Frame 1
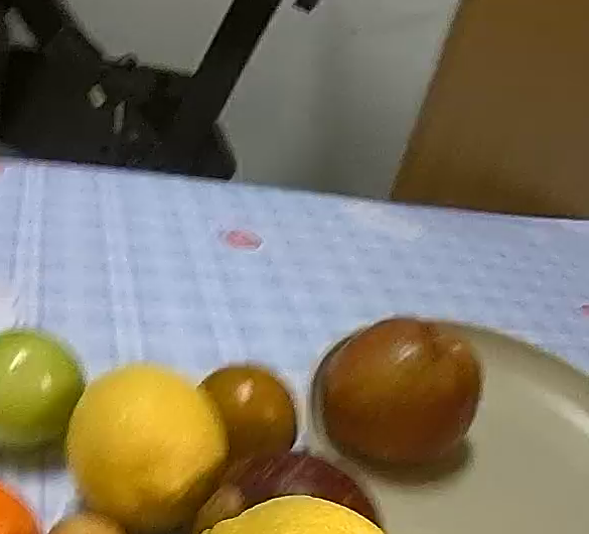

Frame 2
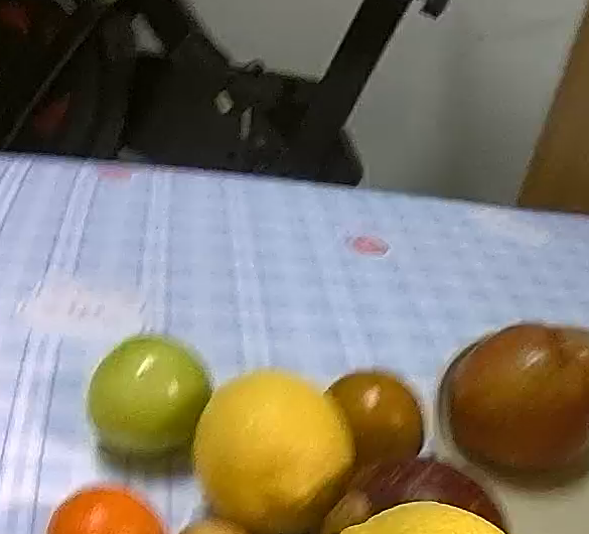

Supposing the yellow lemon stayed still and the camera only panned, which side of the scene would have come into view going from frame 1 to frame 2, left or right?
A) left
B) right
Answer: A)
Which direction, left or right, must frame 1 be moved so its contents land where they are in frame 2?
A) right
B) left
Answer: A)
